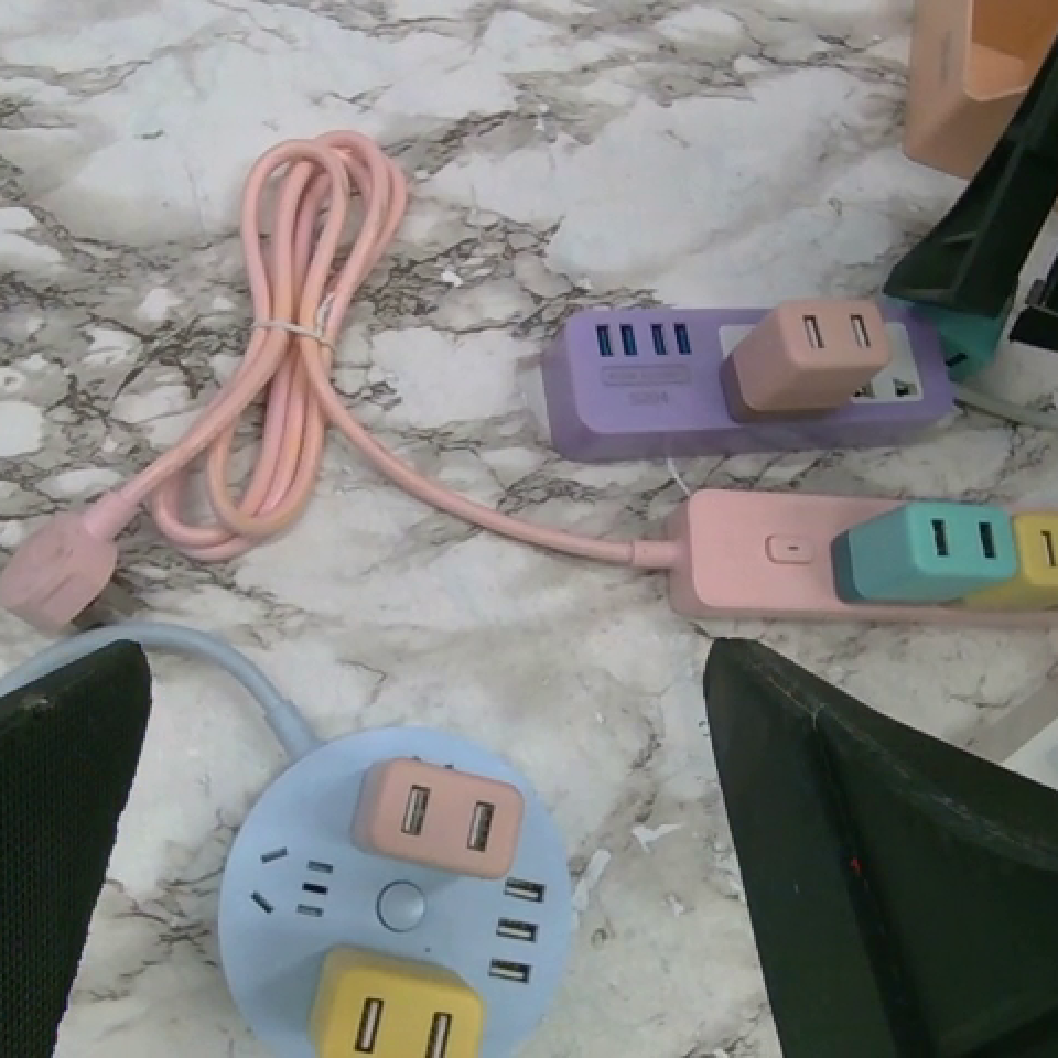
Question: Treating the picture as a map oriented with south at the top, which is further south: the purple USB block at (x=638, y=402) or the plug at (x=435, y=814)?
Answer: the purple USB block

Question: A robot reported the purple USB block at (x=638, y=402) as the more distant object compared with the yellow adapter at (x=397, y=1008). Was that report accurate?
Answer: yes

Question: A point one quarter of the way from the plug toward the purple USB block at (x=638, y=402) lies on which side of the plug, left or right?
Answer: right

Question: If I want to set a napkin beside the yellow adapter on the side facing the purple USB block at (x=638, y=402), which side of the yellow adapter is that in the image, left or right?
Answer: right

